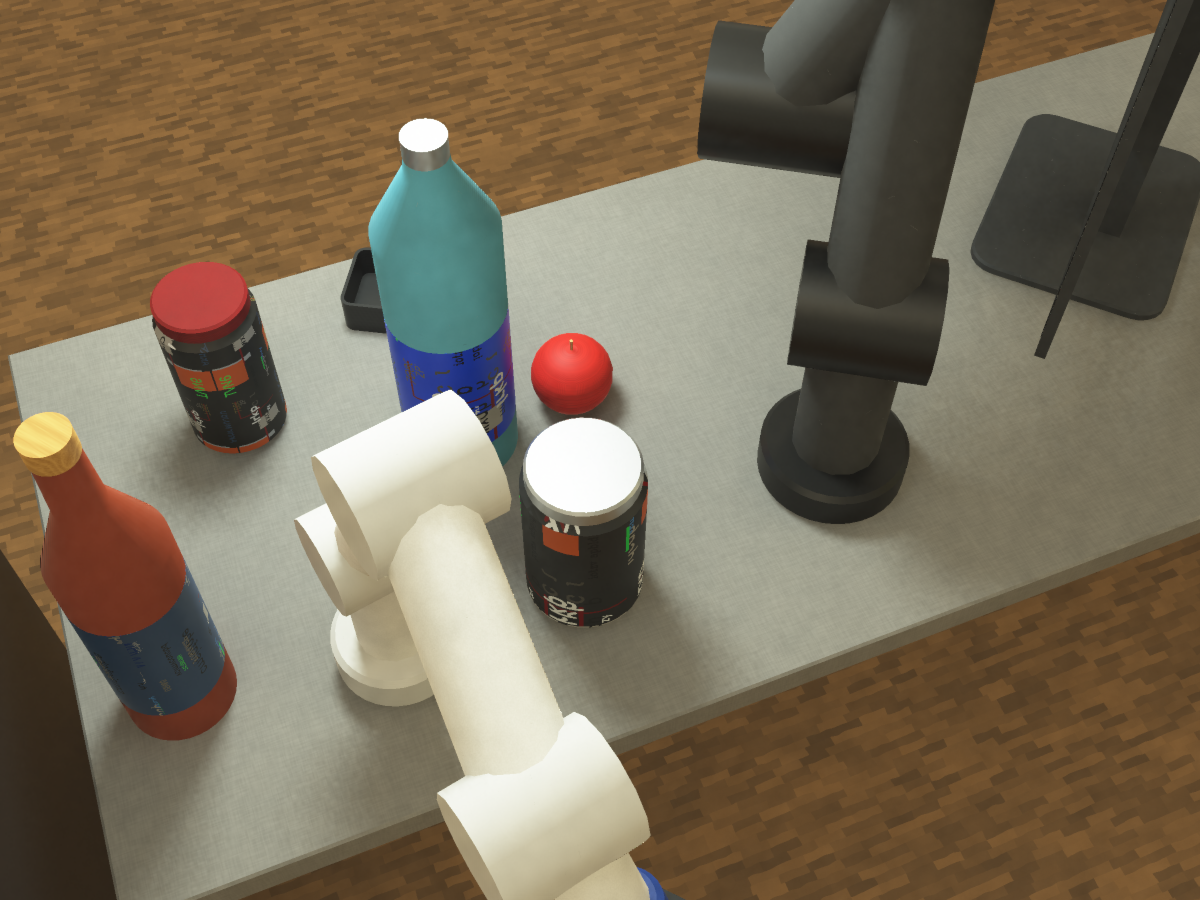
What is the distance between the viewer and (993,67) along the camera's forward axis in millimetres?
2296

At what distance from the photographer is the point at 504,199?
6.921 feet

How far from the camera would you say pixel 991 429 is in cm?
110.2

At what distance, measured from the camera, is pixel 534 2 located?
7.856 ft

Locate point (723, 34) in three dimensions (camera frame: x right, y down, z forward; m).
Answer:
(0.077, -0.258, 0.857)

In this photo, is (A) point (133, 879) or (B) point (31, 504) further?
(B) point (31, 504)

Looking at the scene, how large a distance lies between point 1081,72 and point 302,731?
0.98 metres

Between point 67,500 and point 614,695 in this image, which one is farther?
point 614,695

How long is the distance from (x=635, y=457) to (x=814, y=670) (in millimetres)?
219

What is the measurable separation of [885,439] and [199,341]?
51.2 centimetres

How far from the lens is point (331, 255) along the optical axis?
2039mm

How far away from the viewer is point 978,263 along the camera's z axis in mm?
1201

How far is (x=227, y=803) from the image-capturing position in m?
0.92

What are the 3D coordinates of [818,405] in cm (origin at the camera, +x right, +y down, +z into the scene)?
(15.6, -3.2, 98.2)

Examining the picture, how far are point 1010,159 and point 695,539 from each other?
51.0 centimetres

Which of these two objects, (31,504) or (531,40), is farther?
(531,40)

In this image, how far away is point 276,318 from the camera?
1.17m
